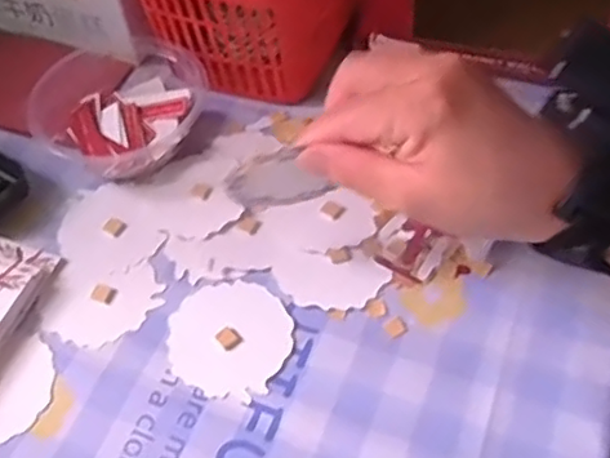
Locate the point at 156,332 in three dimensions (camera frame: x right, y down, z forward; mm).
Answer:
(-84, 58, 403)

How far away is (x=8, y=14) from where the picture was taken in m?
0.548

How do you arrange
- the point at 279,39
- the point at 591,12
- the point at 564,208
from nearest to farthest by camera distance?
the point at 564,208
the point at 279,39
the point at 591,12

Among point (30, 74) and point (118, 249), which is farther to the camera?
point (30, 74)

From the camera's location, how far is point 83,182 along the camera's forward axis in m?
0.468

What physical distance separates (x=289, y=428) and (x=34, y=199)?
229 mm

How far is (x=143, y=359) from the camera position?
0.393 m

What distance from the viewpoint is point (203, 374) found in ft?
1.265

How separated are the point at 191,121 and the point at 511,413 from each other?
26.1 centimetres

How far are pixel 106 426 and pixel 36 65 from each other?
304mm

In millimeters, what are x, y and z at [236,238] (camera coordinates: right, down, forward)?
(-42, 5, 435)

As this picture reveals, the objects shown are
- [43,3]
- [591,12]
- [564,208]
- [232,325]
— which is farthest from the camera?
[591,12]

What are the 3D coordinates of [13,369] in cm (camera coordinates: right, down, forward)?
(-16.2, 7.8, 39.0)

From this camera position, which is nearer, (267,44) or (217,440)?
(217,440)

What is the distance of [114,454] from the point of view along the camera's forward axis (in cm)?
36.2

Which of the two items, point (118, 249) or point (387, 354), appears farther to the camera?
point (118, 249)

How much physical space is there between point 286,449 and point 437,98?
18.6cm

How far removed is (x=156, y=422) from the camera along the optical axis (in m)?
0.371

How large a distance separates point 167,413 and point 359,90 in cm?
19.1

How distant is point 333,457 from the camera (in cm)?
35.7

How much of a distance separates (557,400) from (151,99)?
314 mm

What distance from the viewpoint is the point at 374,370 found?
385 mm

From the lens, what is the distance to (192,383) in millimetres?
383
